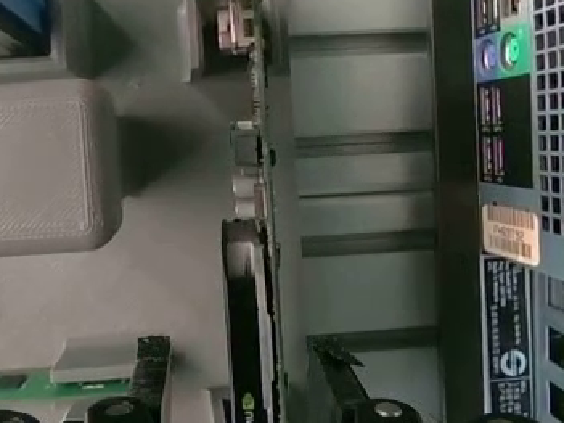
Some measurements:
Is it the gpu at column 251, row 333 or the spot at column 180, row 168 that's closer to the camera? The closer one is the gpu at column 251, row 333.
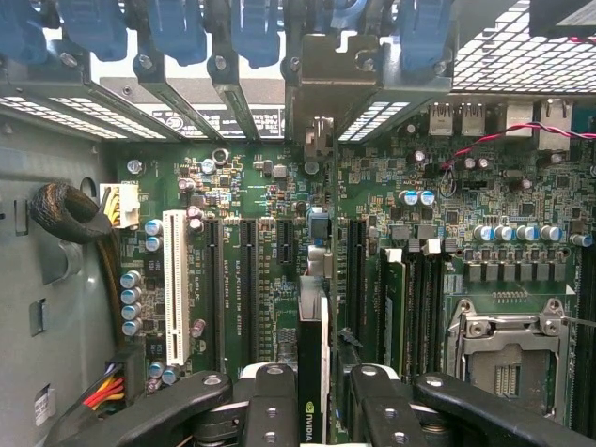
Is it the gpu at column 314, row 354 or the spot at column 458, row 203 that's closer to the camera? The closer one is the gpu at column 314, row 354.
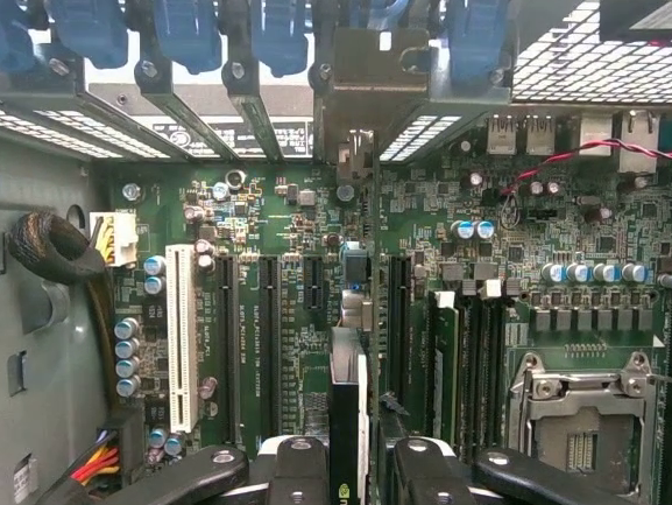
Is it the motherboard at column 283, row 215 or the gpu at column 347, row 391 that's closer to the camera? The closer one is the gpu.
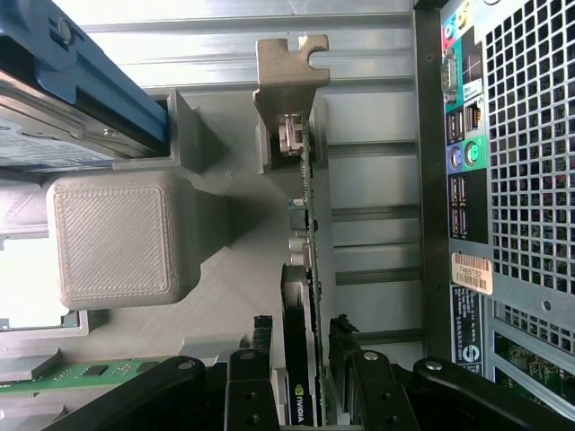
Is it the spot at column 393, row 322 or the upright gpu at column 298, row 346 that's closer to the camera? The closer one is the upright gpu at column 298, row 346.
